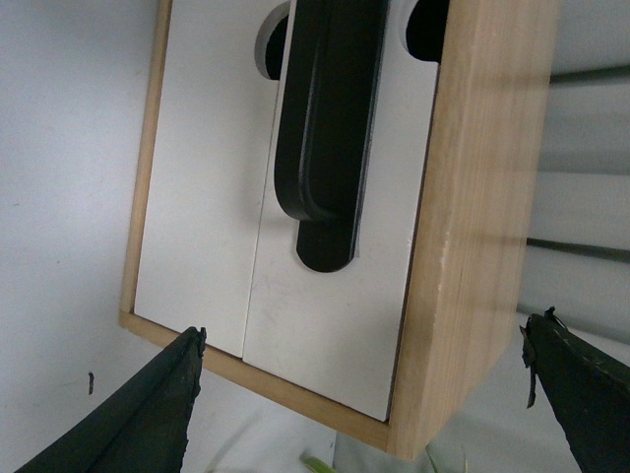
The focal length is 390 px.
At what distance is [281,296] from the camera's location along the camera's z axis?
0.610ft

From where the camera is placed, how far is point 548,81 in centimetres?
37.2

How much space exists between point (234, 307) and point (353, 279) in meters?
0.073

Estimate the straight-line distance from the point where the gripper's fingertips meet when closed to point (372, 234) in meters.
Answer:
0.067

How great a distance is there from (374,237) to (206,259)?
104mm

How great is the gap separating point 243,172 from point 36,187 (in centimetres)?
12.1

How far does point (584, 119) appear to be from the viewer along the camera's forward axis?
14.95 inches

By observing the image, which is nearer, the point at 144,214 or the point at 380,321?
the point at 380,321

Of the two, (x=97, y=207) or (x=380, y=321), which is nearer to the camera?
(x=380, y=321)

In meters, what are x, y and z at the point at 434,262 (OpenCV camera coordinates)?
(0.044, 0.008, 0.145)

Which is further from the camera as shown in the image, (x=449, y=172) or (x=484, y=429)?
(x=484, y=429)

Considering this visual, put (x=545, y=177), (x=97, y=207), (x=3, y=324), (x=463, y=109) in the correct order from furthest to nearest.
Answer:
(x=545, y=177) > (x=97, y=207) > (x=3, y=324) > (x=463, y=109)

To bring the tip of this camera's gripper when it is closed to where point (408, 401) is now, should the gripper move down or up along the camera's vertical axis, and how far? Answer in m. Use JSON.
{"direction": "down", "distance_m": 0.038}

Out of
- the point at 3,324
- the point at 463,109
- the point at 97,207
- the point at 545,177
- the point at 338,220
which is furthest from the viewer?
the point at 545,177

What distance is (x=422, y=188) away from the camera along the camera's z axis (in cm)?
15.2

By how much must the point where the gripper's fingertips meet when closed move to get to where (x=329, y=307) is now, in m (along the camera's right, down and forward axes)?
(-0.002, 0.006, 0.069)

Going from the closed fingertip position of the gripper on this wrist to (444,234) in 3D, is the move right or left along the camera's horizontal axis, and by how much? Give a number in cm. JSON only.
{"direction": "right", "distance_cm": 4.0}

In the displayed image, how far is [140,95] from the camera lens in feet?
0.861

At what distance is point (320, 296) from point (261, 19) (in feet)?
0.488

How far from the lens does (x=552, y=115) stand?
0.396 metres

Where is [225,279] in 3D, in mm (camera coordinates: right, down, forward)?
(-48, 20, 208)

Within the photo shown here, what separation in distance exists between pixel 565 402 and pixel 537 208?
36.1 centimetres

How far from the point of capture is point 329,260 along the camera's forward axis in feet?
0.553

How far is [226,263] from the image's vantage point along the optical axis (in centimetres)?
20.9

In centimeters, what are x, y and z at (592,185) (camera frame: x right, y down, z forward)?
(26.5, -5.3, 37.1)

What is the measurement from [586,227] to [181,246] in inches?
14.30

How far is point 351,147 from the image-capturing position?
160 mm
